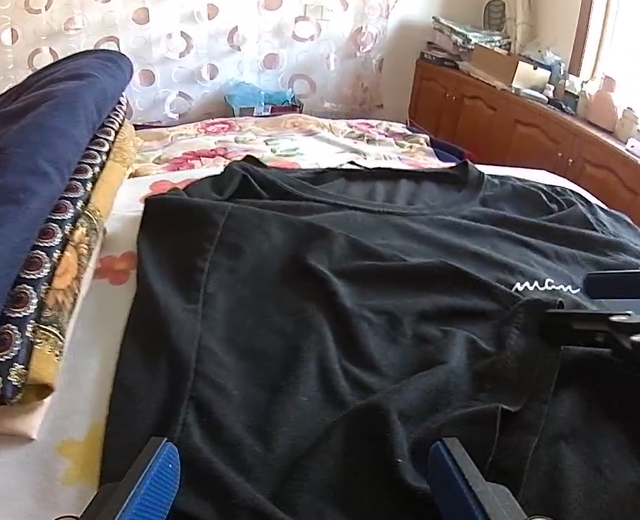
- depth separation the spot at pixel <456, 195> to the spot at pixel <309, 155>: 79.1 cm
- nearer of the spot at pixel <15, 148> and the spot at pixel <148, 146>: The spot at pixel <15, 148>
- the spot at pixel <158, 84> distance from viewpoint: 174.6 cm
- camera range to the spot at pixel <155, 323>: 17.9 cm
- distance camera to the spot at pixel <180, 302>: 19.0 cm
